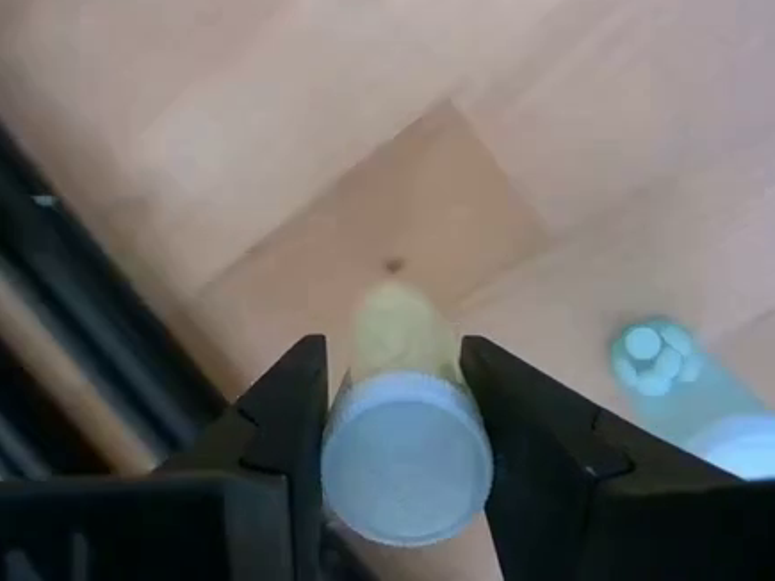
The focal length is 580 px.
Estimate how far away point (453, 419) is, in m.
0.081
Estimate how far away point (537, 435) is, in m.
0.069
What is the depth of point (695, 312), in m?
0.152
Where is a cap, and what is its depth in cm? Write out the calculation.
Pixel: (405, 453)
Edges: (407, 371), (407, 546)
Apparent span = 546 − 371 = 175 px
Real span ≈ 2.6 cm
Depth = focal length × real span / apparent span = 580 × 2.6 / 175 = 8.6 cm
